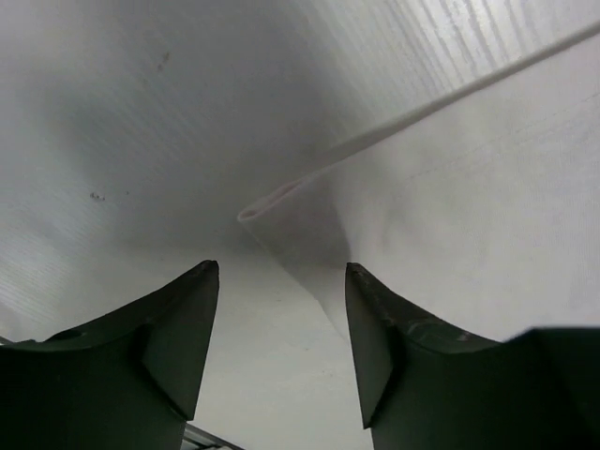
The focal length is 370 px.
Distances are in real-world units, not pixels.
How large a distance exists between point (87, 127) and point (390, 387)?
122 millimetres

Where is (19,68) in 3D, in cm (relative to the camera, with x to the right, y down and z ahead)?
(-8.4, -4.9, 11.2)

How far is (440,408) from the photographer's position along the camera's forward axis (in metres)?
0.057

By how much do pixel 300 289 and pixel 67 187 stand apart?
10.7cm

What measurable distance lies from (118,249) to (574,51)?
0.178 metres

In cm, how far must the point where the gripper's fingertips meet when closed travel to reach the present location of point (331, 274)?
3.0

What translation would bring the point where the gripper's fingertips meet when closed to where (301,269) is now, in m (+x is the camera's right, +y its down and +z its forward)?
(0.009, 0.002, 0.017)

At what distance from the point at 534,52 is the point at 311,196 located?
8.2 centimetres

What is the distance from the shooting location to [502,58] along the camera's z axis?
4.20 inches

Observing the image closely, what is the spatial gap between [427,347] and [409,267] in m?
0.104

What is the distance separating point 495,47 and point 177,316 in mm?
118

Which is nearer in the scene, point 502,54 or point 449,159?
point 502,54

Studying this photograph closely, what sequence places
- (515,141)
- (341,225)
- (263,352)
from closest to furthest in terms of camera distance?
1. (515,141)
2. (341,225)
3. (263,352)

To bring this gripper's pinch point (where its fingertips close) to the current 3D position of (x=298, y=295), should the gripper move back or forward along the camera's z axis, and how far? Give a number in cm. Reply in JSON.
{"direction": "forward", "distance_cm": 2.9}

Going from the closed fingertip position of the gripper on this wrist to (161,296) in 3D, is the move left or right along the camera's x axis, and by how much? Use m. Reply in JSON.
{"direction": "left", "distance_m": 0.032}

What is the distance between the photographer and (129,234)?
15.5 cm

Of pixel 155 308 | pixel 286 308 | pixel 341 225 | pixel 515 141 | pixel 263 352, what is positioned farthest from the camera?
pixel 263 352

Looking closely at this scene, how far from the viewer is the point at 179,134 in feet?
0.409

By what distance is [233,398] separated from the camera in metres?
0.253

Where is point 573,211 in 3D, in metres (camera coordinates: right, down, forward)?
(0.110, -0.007, 0.142)

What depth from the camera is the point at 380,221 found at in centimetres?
14.8

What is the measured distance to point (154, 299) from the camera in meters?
0.101

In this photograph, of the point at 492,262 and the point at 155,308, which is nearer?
the point at 155,308

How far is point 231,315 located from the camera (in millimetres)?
190

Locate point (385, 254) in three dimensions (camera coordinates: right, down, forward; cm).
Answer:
(4.0, 1.1, 16.0)

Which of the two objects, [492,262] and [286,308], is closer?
[492,262]

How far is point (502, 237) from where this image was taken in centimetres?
15.2
